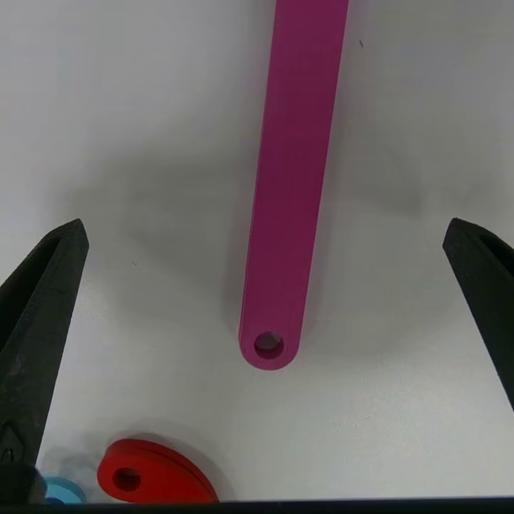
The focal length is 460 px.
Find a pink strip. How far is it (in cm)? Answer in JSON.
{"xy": [307, 41], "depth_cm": 11.5}
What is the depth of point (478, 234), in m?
0.107
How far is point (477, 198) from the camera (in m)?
0.133
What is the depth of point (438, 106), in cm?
12.8
